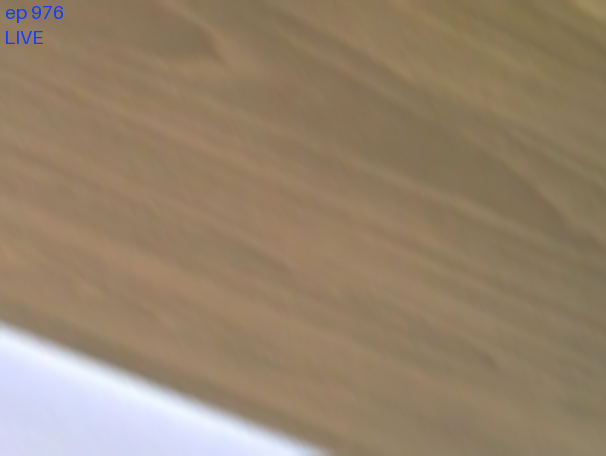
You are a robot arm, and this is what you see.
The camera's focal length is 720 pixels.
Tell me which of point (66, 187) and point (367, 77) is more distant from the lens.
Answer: Point (66, 187)
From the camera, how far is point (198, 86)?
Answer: 29 centimeters
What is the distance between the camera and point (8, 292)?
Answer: 39 centimeters
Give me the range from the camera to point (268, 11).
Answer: 26 centimeters
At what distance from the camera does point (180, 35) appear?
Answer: 27 centimeters
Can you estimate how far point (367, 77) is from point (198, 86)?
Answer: 7 centimeters
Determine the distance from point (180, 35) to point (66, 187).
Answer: 11 centimeters
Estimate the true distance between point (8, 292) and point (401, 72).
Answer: 25 centimeters
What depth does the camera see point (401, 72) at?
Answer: 28 centimeters
